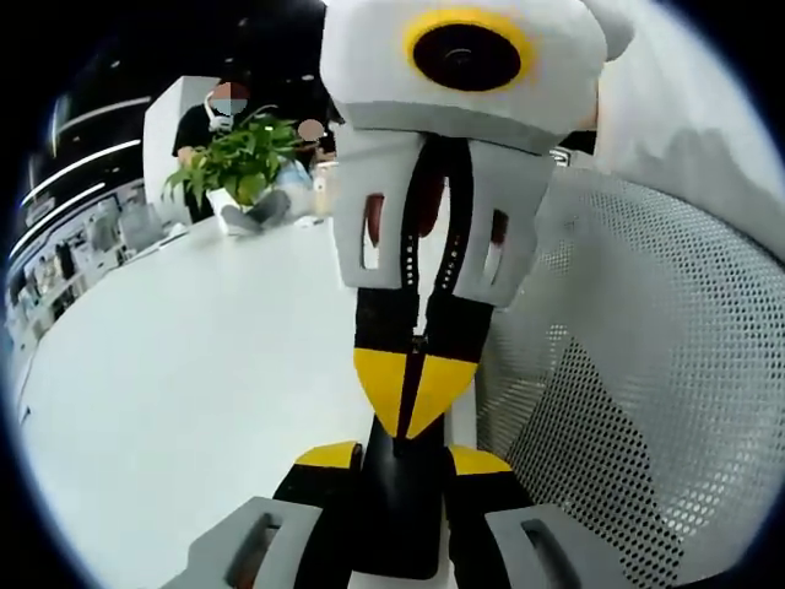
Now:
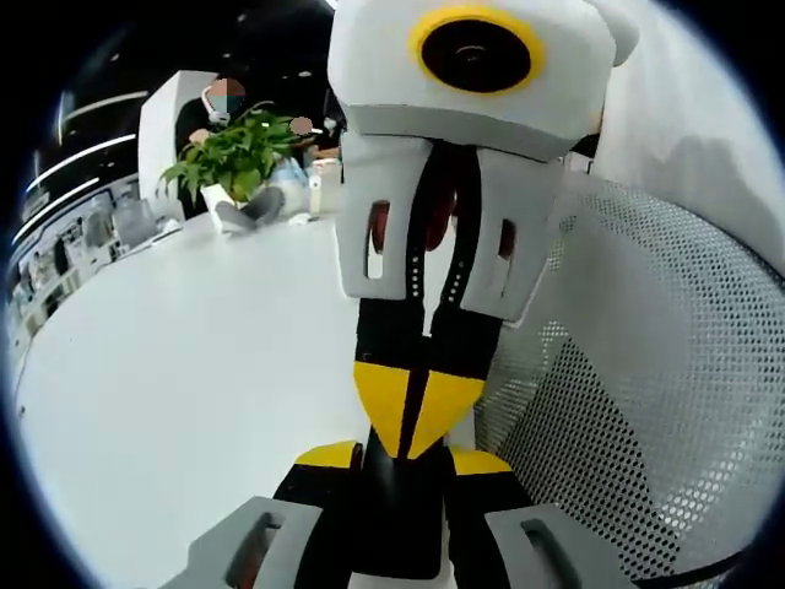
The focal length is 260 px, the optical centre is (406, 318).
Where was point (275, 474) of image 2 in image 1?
[275, 472]
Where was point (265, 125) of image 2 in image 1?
[269, 129]
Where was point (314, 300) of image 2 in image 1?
[318, 301]
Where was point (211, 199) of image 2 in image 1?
[217, 203]
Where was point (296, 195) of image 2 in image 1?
[301, 198]
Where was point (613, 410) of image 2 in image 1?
[617, 410]
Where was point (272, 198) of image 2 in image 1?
[278, 201]
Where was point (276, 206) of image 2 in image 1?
[281, 209]
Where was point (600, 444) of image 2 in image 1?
[603, 445]
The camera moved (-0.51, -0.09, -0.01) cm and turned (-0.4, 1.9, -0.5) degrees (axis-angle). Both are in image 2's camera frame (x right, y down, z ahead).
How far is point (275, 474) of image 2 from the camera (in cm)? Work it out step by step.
In image 1: (275, 472)
Lens distortion: too large to triangulate
Depth ≈ 10.6 cm
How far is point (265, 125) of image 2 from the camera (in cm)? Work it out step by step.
In image 1: (269, 129)
Lens distortion: too large to triangulate
Depth ≈ 45.5 cm
